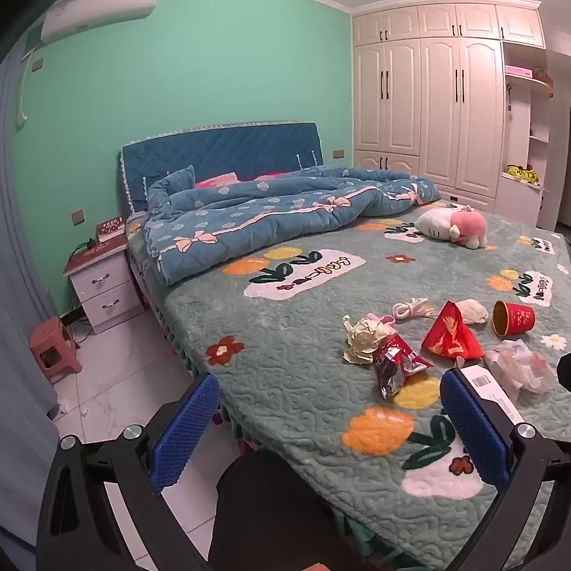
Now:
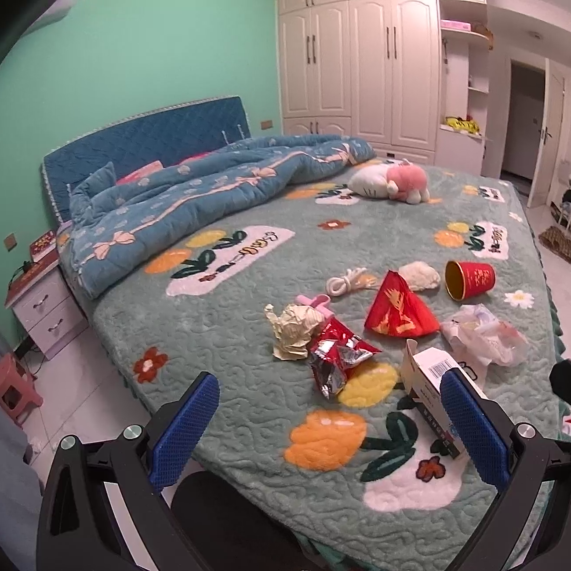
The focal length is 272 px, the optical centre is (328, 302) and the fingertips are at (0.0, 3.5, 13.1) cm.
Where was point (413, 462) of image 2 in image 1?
[448, 458]
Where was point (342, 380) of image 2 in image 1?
[401, 383]
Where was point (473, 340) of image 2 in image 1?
[509, 365]
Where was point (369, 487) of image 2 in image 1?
[408, 474]
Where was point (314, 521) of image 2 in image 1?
[356, 498]
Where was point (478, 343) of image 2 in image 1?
[513, 369]
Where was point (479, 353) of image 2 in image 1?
[513, 377]
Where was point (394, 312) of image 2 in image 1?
[447, 336]
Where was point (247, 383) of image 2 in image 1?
[317, 376]
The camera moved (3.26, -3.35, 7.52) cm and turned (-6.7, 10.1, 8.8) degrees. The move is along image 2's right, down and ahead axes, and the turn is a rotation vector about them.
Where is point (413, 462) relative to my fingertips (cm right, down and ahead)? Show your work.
Same point in image 1: (448, 458)
Lens distortion: large, but it has little effect on this depth
Corrected for the turn = (448, 458) rotated by (6.7, -10.1, -8.8) degrees = (407, 396)
Parallax in y = 396 - 462 = -66 px
Pixels from centre = 396 - 302 = 94 px
Depth = (focal length * move down - pixels from centre * move ahead) / parallax = (272 * (-3.35) - 94 * 7.52) / (-66) = (-911.2 - 706.88) / (-66) = -1618.08 / (-66) = 24.5 cm
Right of the camera ≈ 9.2 cm
Down from the camera ≈ 17.2 cm
Offset = (right, down, depth) - fingertips = (9.2, 17.2, 24.5) - (0.0, 3.5, 13.1) = (9.2, 13.7, 11.4) cm
Would closing now pinch that exact spot? no
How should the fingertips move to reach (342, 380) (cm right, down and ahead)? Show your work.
Same point in image 1: (401, 383)
Lens distortion: small
Corrected for the turn = (401, 383) rotated by (6.7, -10.1, -8.8) degrees = (359, 340)
Parallax in y = 340 - 380 = -40 px
Pixels from centre = 340 - 302 = 38 px
Depth = (focal length * move down - pixels from centre * move ahead) / parallax = (272 * (-3.35) - 38 * 7.52) / (-40) = (-911.2 - 285.76) / (-40) = -1196.96 / (-40) = 29.9 cm
Right of the camera ≈ 1.7 cm
Down from the camera ≈ 8.9 cm
Offset = (right, down, depth) - fingertips = (1.7, 8.9, 29.9) - (0.0, 3.5, 13.1) = (1.7, 5.4, 16.8) cm
Would closing now pinch that exact spot? no
